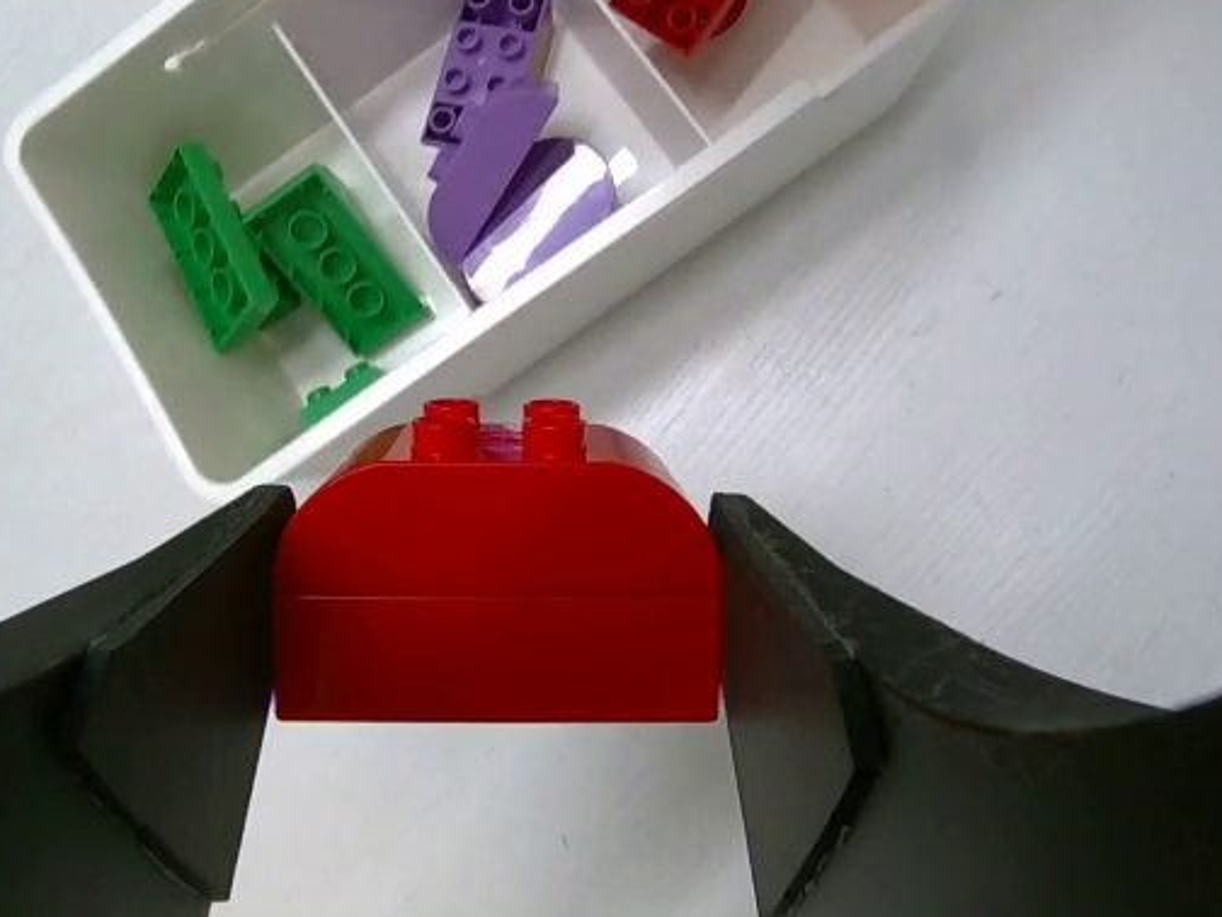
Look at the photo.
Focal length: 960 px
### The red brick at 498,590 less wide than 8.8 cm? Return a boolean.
true

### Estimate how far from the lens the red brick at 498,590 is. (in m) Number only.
0.133

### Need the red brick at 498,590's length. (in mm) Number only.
61

